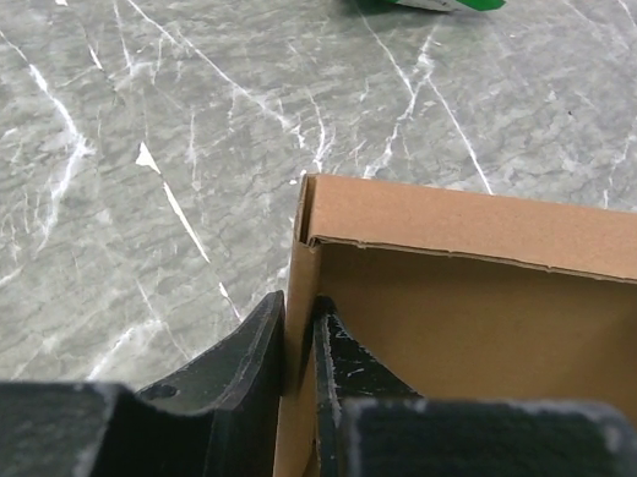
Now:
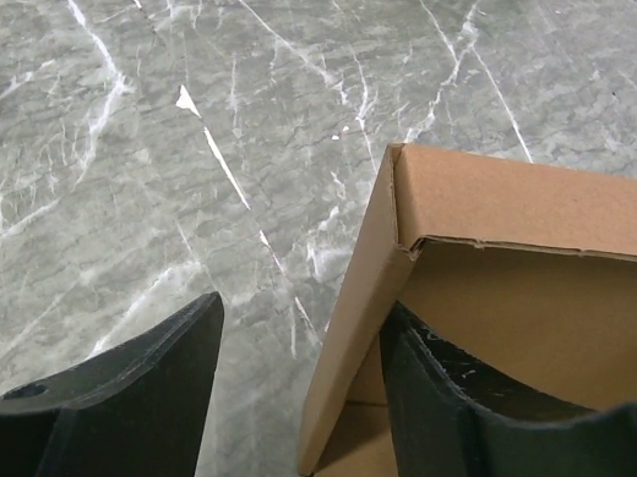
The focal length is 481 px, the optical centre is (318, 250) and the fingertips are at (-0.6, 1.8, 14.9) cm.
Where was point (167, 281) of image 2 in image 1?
[128, 342]
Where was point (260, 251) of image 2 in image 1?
[220, 304]
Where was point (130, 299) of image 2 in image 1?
[92, 363]
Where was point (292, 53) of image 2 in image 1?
[249, 100]
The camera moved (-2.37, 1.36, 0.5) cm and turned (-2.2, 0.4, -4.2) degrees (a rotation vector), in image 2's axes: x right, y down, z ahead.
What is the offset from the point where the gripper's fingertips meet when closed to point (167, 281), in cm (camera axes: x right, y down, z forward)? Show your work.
In image 1: (128, 342)
Lens distortion: small
Corrected for the turn = (128, 342) rotated by (2.2, -0.4, 4.2) degrees = (120, 309)
Shift in x = 120 - 167 = -47 px
Pixels from centre = 120 - 318 = -198 px
Depth = (focal length × move right - pixels from centre × move ahead) / shift = (481 × (-2.37) - (-198) × 0.5) / (-47) = (-1139.97 - (-99)) / (-47) = -1040.97 / (-47) = 22.1 cm
Right of the camera = (x - centre x) × depth / focal length = (167 - 318) × 22.1 / 481 = -6.9 cm
Down from the camera = (y - centre y) × depth / focal length = (281 - 250) × 22.1 / 481 = 1.4 cm
From the fingertips = (right, down, depth) - fingertips = (-6.9, 1.4, 22.1) - (-0.6, 1.8, 14.9) = (-6.3, -0.4, 7.2) cm
Is that point where the fingertips would close? no
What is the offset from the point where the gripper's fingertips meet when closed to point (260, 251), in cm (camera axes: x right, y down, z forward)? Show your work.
In image 1: (220, 304)
Lens distortion: small
Corrected for the turn = (220, 304) rotated by (2.2, -0.4, 4.2) degrees = (214, 278)
Shift in x = 214 - 260 = -46 px
Pixels from centre = 214 - 318 = -104 px
Depth = (focal length × move right - pixels from centre × move ahead) / shift = (481 × (-2.37) - (-104) × 0.5) / (-46) = (-1139.97 - (-52)) / (-46) = -1087.97 / (-46) = 23.7 cm
Right of the camera = (x - centre x) × depth / focal length = (260 - 318) × 23.7 / 481 = -2.9 cm
Down from the camera = (y - centre y) × depth / focal length = (251 - 250) × 23.7 / 481 = 0.0 cm
From the fingertips = (right, down, depth) - fingertips = (-2.9, 0.0, 23.7) - (-0.6, 1.8, 14.9) = (-2.3, -1.8, 8.8) cm
Is that point where the fingertips would close? no
